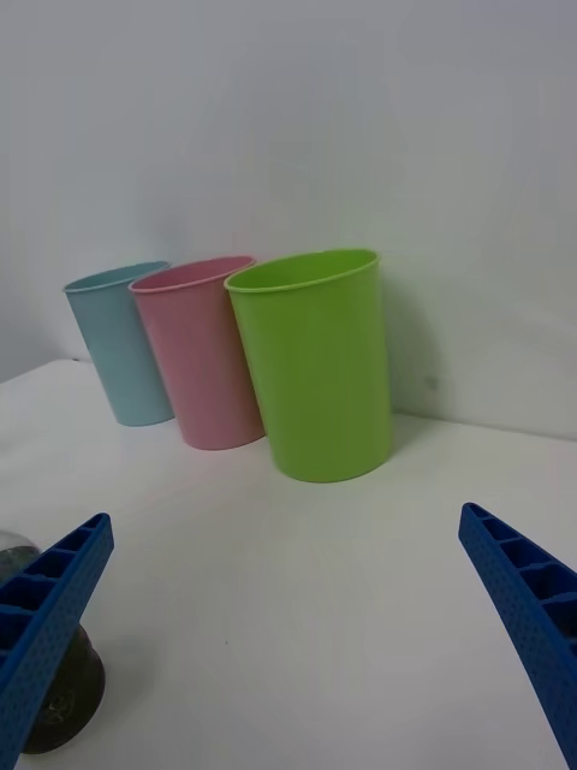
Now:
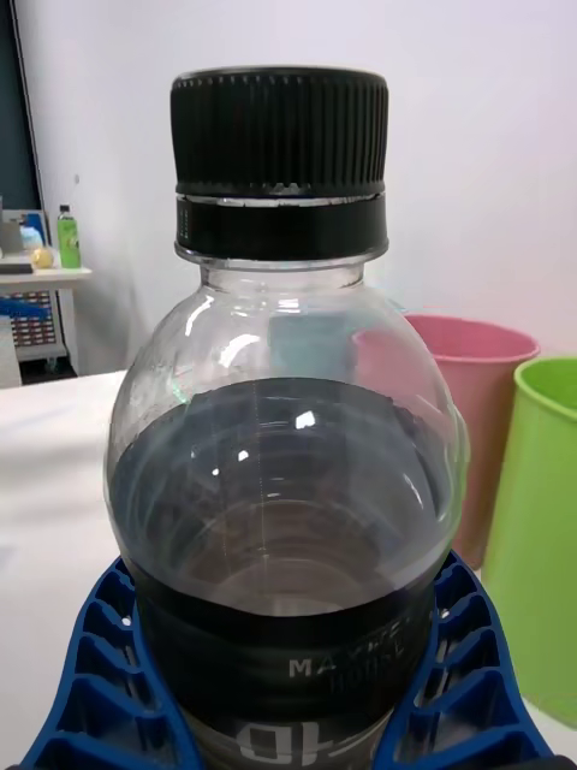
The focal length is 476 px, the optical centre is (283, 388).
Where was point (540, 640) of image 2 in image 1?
[295, 440]
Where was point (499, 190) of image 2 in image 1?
[204, 157]
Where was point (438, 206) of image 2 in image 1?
[171, 178]
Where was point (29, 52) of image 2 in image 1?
out of view
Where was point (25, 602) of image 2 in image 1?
out of view
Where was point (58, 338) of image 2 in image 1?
out of view
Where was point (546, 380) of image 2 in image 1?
[260, 280]
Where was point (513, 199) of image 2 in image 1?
[215, 161]
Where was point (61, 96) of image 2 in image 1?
out of view
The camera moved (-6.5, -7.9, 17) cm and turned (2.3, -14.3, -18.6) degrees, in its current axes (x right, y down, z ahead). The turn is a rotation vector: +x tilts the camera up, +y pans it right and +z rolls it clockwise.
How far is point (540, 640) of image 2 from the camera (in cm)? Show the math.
Match in image 1: (295, 440)
Lens distortion: small
With the camera's turn undone = (295, 440) rotated by (-2.3, 14.3, 18.6) degrees = (394, 482)
Shift in y = 482 - 640 = -158 px
Pixels from centre = 482 - 388 = 94 px
Depth = (focal length * move down - pixels from centre * move ahead) / shift = (476 * (-7.9) - 94 * 17) / (-158) = (-3760.4 - 1598) / (-158) = -5358.4 / (-158) = 33.9 cm
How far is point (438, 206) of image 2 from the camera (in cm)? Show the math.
Match in image 1: (171, 178)
Lens distortion: small
With the camera's turn undone = (171, 178) rotated by (-2.3, 14.3, 18.6) degrees = (358, 197)
Shift in x = 358 - 438 = -80 px
Pixels from centre = 358 - 283 = 75 px
Depth = (focal length * move right - pixels from centre * move ahead) / shift = (476 * (-6.5) - 75 * 17) / (-80) = (-3094 - 1275) / (-80) = -4369 / (-80) = 54.6 cm
